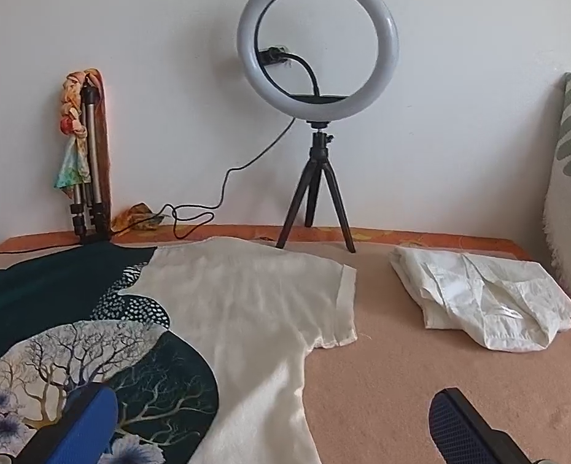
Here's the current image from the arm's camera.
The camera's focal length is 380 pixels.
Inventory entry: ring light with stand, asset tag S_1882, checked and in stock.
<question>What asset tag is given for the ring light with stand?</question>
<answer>S_1882</answer>
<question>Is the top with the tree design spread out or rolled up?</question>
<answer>Spread out</answer>
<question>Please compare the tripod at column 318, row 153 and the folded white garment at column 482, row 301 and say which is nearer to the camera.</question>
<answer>The folded white garment.</answer>
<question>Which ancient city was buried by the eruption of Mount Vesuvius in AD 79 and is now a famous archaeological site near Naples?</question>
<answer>Pompeii was buried by the eruption of Mount Vesuvius.</answer>
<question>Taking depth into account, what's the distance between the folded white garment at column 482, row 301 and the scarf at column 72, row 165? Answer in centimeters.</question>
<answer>65.7 cm.</answer>
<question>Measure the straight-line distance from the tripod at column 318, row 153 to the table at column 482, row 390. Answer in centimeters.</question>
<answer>39.8 cm.</answer>
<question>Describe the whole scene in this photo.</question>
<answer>A cream and dark top with a tree design lies on a brownish surface, with a bundle of white material to its right. Behind it, a ring light on a black tripod stands near a pale wall, and a colorful scarf hangs at the left. Two gripper fingers show at the bottom of the view.</answer>
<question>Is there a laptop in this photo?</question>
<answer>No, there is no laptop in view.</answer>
